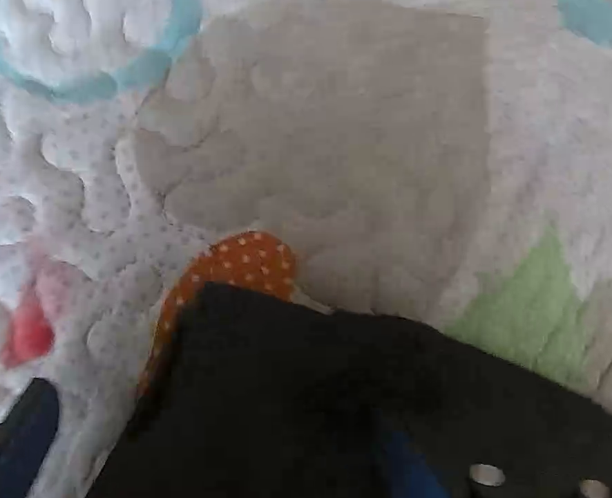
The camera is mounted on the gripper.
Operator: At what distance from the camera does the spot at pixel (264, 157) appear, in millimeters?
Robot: Maybe 125 mm.
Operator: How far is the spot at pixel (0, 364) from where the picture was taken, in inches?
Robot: Approximately 4.2 in.
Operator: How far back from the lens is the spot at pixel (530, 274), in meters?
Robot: 0.143 m or so.
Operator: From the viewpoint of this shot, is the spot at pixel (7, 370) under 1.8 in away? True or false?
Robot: False
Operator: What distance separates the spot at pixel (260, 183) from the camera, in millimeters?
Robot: 125 mm from the camera.
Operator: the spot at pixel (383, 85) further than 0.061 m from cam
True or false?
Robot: True
